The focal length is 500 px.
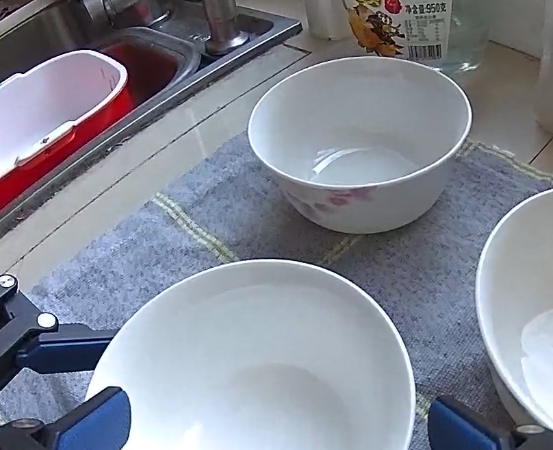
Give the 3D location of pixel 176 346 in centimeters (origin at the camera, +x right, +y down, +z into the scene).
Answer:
(-3.3, 3.9, 16.2)

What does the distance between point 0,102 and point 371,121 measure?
410 mm

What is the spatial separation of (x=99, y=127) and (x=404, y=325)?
0.29 metres

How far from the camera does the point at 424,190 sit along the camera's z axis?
0.698ft

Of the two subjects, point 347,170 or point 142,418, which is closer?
point 142,418

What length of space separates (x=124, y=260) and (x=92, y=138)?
0.16 m

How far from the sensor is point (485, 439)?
0.311ft

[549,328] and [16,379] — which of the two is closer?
[549,328]

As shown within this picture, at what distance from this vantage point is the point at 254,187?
29.1cm

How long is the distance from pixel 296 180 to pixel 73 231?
0.17 meters

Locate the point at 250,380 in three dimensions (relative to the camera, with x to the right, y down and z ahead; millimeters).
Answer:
(-9, 50, 161)

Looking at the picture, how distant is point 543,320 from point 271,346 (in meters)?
0.12

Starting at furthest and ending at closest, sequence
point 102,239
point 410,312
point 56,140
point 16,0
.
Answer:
point 16,0 > point 56,140 > point 102,239 > point 410,312

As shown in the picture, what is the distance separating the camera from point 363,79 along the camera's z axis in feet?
0.89

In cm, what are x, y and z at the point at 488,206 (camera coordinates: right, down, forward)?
(10.7, -1.1, 24.5)

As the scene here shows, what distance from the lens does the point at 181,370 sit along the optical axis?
0.16 m

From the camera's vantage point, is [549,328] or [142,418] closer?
[142,418]

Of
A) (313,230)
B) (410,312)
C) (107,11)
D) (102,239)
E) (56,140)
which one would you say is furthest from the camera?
(107,11)

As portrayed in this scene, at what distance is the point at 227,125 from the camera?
34.4 cm

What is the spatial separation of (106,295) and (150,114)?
0.538ft

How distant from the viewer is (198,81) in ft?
1.26

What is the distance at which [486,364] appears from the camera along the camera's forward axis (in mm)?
188

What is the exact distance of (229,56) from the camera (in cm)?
40.0
